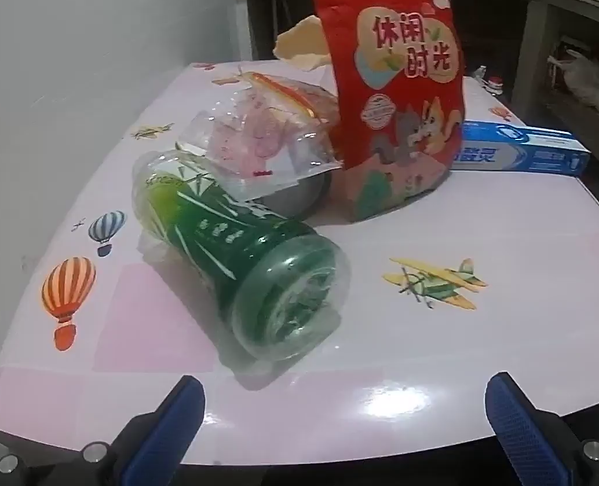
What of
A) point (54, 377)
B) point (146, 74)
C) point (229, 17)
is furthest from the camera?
point (229, 17)

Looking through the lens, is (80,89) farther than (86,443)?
Yes

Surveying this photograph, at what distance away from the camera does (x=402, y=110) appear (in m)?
0.24

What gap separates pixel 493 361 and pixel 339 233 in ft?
0.46

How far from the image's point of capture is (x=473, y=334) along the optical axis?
18.7cm

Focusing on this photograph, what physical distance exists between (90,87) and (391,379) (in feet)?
1.56

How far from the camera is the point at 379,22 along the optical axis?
0.676ft

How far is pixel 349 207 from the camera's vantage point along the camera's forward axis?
272 mm

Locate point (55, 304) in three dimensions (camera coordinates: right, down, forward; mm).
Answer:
(-212, 45, 250)

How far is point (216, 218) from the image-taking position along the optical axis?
19.1cm

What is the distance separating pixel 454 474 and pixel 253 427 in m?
0.12

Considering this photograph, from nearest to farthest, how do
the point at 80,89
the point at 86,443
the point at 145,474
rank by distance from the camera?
the point at 145,474
the point at 86,443
the point at 80,89

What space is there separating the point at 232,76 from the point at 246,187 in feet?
1.57

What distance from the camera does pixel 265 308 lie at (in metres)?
0.16

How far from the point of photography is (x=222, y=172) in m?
0.22

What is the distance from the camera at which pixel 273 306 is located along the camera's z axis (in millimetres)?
162

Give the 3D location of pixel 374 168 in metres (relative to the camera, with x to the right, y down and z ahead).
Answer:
(0.054, -0.056, 0.256)

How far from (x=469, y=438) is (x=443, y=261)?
12.6 cm

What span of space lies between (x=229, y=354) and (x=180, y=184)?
0.11m

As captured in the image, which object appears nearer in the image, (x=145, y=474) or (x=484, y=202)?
(x=145, y=474)

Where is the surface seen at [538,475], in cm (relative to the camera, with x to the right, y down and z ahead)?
(5.5, 5.4, 5.6)

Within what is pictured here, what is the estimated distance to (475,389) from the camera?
0.16 m

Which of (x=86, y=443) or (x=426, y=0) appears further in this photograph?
(x=426, y=0)
